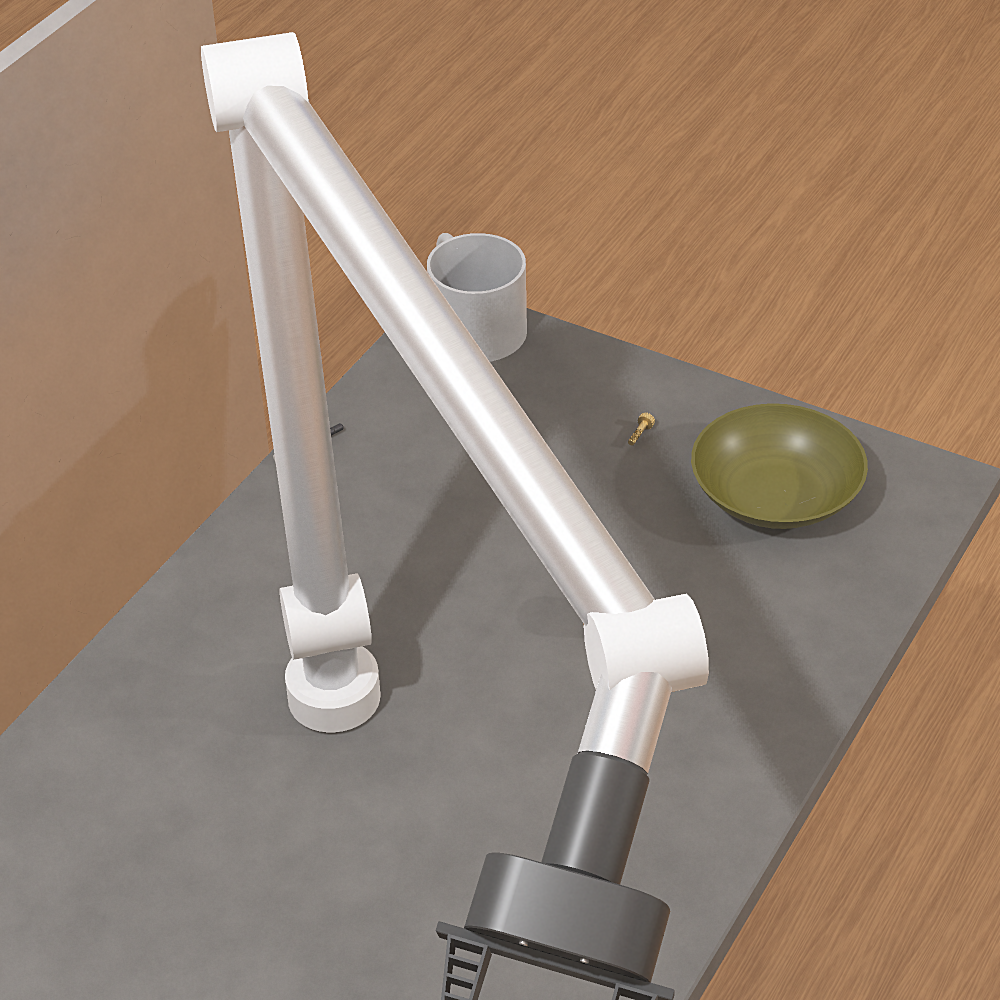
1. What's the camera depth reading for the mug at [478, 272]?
202cm
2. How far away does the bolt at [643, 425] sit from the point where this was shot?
190cm
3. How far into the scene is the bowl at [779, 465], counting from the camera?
187cm
